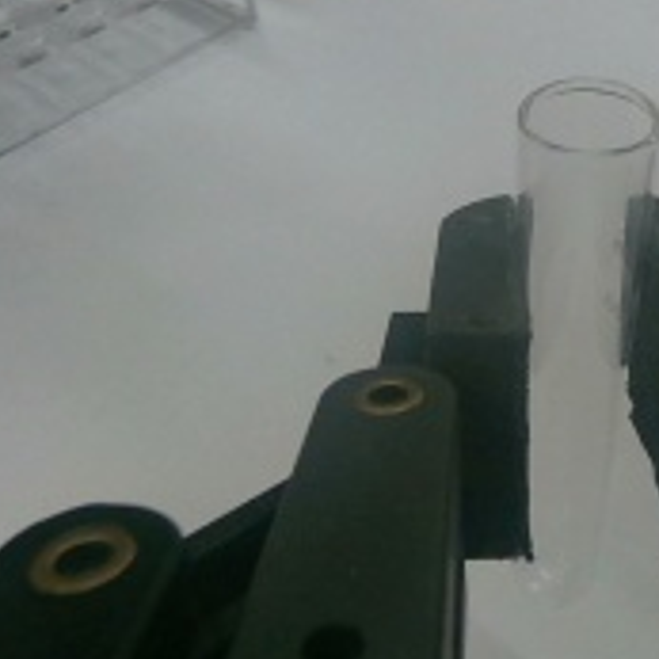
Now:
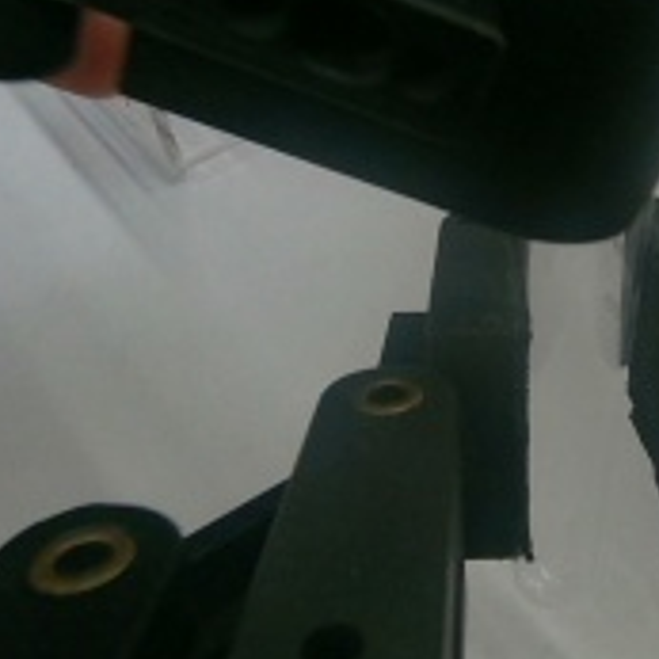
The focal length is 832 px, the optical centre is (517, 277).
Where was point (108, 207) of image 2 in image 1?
out of view
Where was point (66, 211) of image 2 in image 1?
out of view
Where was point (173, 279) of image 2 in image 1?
out of view
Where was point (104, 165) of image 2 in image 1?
out of view
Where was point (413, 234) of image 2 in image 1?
[128, 235]
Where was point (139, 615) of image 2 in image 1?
on the gripper
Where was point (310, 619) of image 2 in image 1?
on the gripper
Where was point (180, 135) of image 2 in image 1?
out of view
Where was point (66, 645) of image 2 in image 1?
on the gripper
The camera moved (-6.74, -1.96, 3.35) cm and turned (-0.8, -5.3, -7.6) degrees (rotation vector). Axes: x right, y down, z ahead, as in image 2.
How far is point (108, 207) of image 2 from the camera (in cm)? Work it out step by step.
Match in image 1: out of view, so can't triangulate
Depth ≈ 25.1 cm
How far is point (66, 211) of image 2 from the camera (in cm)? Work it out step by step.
Match in image 1: out of view, so can't triangulate
Depth ≈ 24.9 cm
